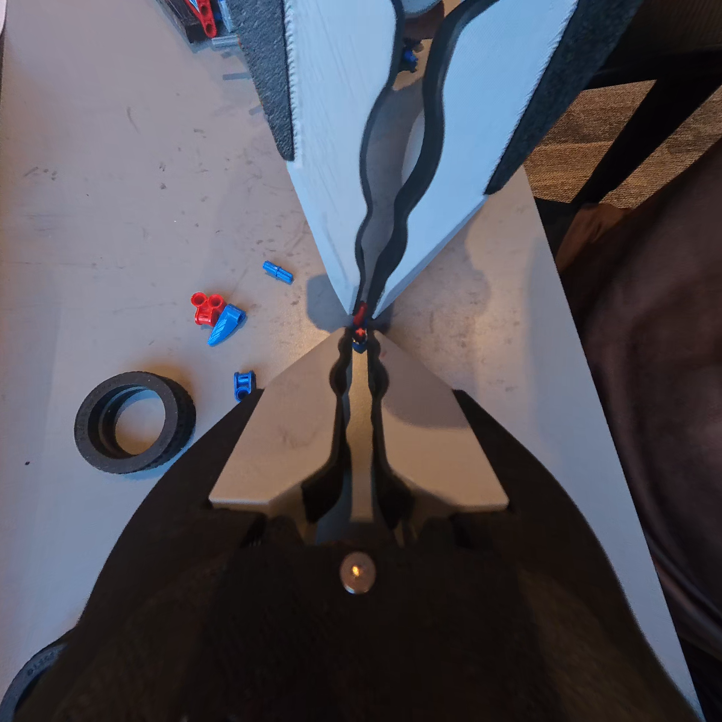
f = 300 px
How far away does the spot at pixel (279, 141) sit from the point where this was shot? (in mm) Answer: 83 mm
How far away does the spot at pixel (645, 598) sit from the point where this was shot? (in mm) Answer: 131 mm
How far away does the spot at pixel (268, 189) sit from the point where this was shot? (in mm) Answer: 173 mm
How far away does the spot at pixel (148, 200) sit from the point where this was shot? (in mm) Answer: 168 mm
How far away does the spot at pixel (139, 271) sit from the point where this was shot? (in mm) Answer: 158 mm
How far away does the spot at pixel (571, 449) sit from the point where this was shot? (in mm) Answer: 146 mm
